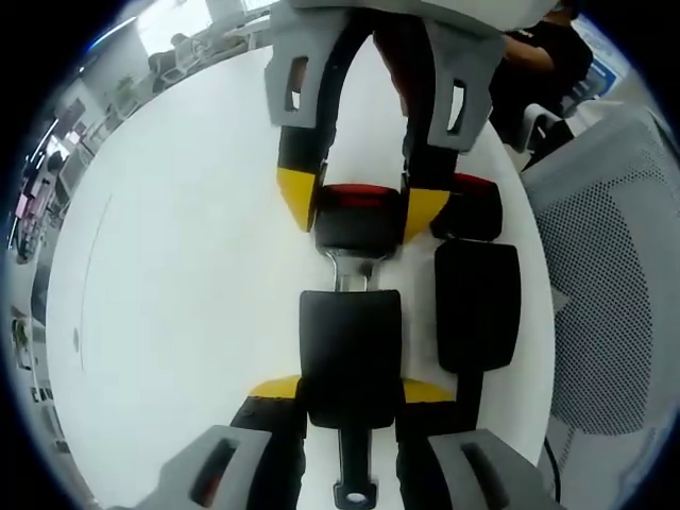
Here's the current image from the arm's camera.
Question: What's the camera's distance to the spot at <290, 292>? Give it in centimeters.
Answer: 14.0

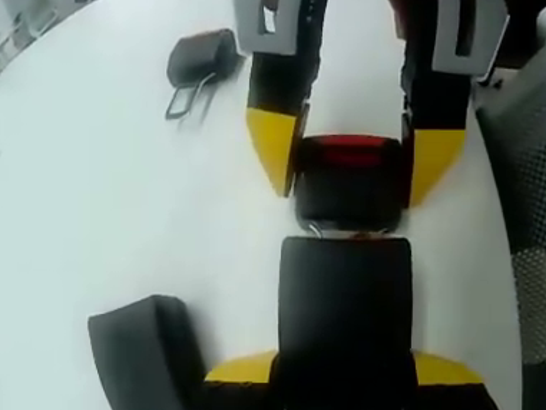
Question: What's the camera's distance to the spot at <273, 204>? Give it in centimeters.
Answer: 16.1

